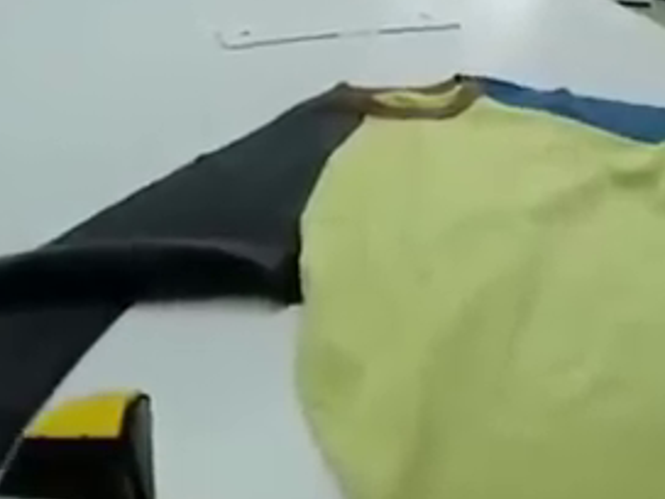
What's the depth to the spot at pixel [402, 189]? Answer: ~33.5 centimeters
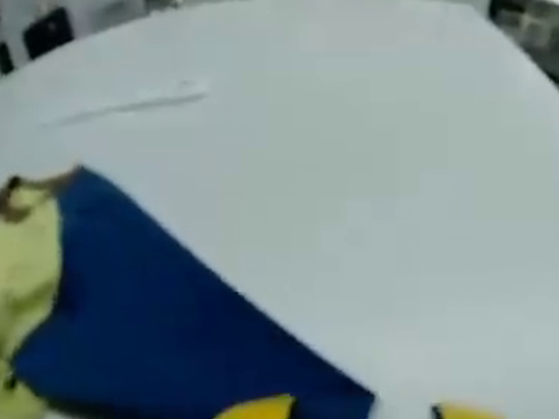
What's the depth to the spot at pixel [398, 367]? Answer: ~14.3 centimeters
